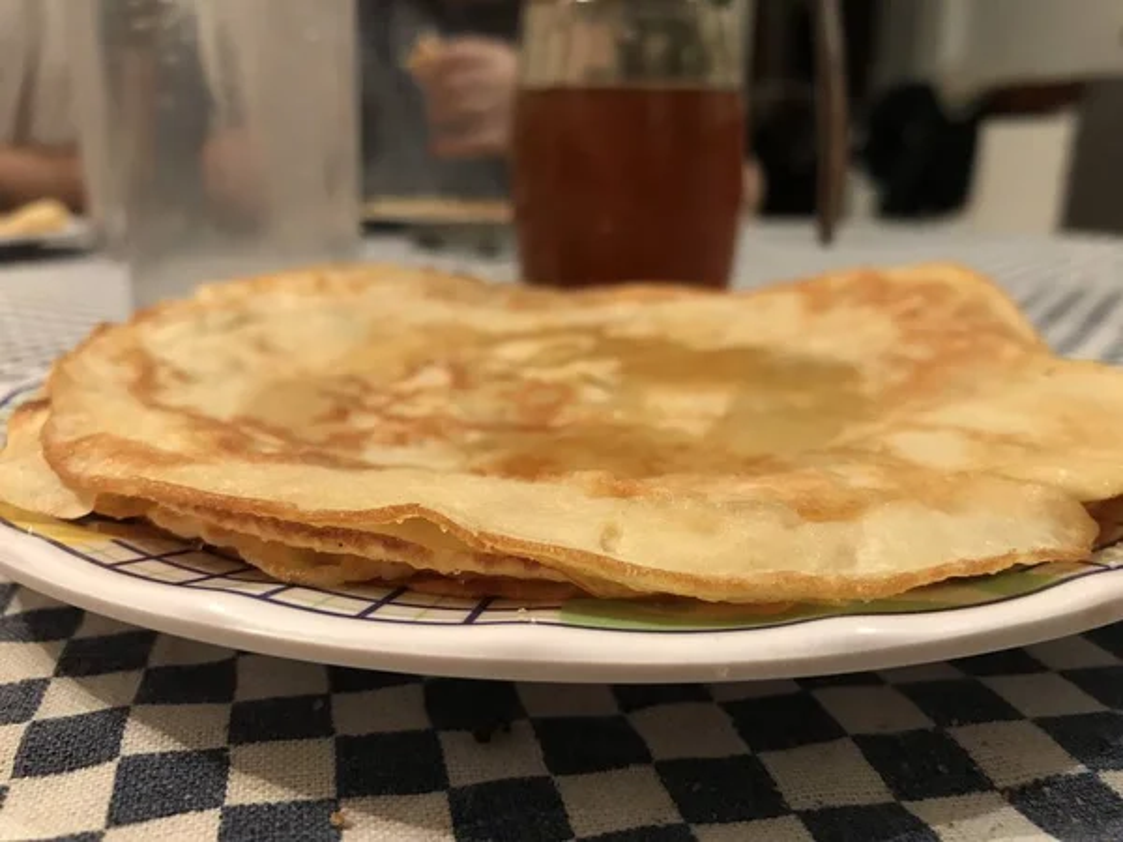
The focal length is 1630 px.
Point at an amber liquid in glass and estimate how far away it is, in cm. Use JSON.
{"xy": [627, 184], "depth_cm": 53.8}
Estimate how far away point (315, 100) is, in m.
0.569
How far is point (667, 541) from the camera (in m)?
0.350
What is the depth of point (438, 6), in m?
0.716
